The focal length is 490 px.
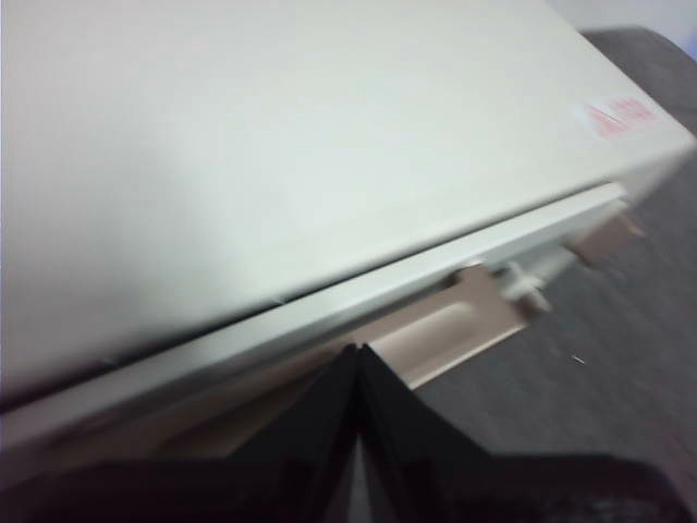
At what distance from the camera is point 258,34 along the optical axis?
177 mm

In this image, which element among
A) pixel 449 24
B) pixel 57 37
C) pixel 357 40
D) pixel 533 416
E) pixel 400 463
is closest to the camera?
pixel 400 463

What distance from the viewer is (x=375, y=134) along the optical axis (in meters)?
0.162

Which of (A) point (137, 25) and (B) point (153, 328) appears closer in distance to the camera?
(B) point (153, 328)

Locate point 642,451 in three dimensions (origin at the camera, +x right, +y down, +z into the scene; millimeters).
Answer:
(206, 137, 359)

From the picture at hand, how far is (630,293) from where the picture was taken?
1.460 ft

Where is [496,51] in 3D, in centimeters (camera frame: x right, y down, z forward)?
(5.9, -9.0, 21.1)

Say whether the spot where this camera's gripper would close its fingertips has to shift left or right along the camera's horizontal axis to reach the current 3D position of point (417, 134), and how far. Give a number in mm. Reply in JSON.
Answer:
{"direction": "right", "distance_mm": 20}

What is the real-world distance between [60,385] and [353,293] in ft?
0.222

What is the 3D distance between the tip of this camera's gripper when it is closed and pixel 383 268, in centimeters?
3.1

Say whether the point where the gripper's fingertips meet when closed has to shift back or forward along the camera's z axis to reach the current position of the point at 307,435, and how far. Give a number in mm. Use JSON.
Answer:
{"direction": "back", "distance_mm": 38}

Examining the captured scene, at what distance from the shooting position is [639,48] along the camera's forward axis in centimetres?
73.2

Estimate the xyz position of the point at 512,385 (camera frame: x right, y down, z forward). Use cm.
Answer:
(11.3, 9.0, 36.1)

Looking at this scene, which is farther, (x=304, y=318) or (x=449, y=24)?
(x=449, y=24)

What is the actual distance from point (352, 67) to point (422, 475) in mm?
155

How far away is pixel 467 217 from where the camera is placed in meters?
0.152

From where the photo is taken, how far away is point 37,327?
0.103 metres

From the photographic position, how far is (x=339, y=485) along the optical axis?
9.7 centimetres

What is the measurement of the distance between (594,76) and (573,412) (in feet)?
0.802

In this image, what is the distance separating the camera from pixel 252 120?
0.499ft

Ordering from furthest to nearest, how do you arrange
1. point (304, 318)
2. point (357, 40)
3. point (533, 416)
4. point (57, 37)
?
point (533, 416) > point (357, 40) > point (57, 37) > point (304, 318)

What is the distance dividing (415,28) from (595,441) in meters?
0.305

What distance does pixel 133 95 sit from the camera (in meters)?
0.146

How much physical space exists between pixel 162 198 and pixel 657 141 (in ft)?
0.635

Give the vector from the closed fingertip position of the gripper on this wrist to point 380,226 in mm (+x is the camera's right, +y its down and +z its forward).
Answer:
(6, -40, 18)

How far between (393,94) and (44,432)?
14.3 centimetres

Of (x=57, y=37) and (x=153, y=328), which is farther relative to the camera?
(x=57, y=37)
